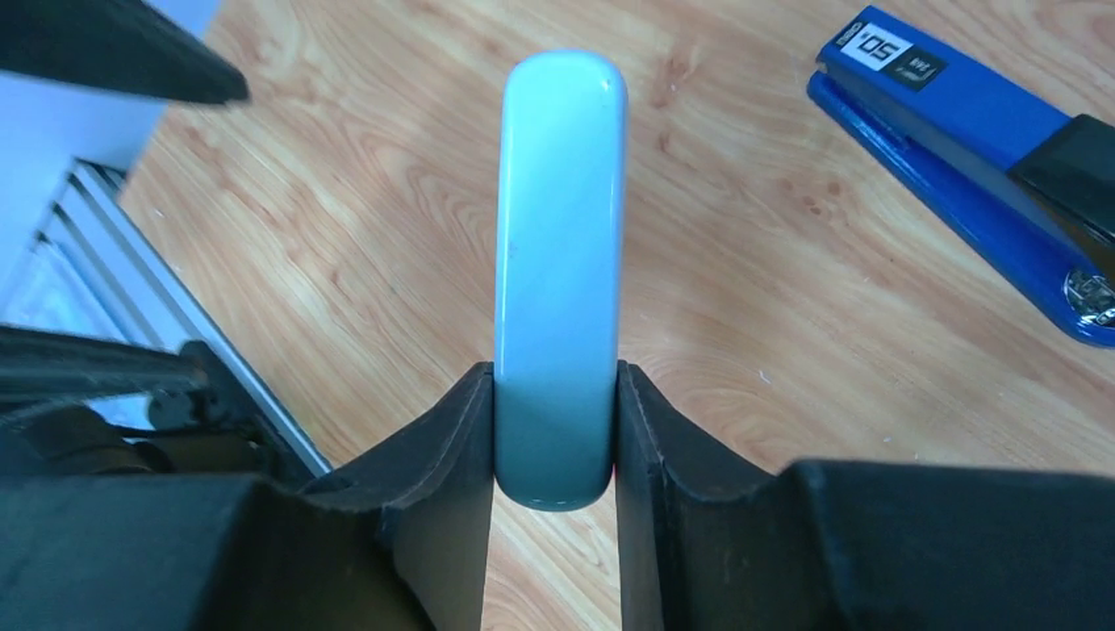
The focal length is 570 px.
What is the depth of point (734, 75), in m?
0.26
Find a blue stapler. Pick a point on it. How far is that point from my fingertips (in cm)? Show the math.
Where the fingertips would meet: at (549, 378), depth ≈ 14.9 cm
Blue stapler: at (1005, 163), depth ≈ 17.2 cm
Forward = object depth − fingertip depth = 17.2 − 14.9 = 2.3 cm
Right of the fingertips ≈ 14.0 cm
Down from the fingertips ≈ -6.3 cm
Distance = √(forward² + right² + down²) = √(2.3² + 14.0² + (-6.3)²) = 15.5 cm
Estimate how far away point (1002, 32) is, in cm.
21.8
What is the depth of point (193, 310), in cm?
39.0
